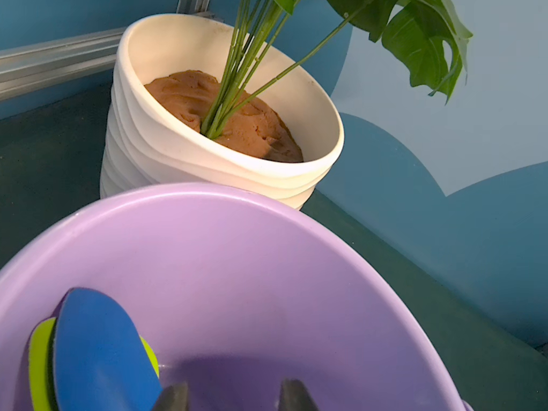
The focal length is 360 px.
[request] Looking down from my wrist, is the white ribbed plant pot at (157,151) off to my left?
(A) No
(B) Yes
[reply] (B)
[request] What forward advance puts the fingertips level with the lilac plastic bucket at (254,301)?
(A) 421 mm
(B) 794 mm
(C) 224 mm
(D) 119 mm
[reply] (D)
[request] What's the distance to the white ribbed plant pot from the camera position?
(A) 46 mm
(B) 245 mm
(C) 80 mm
(D) 140 mm
[reply] (B)
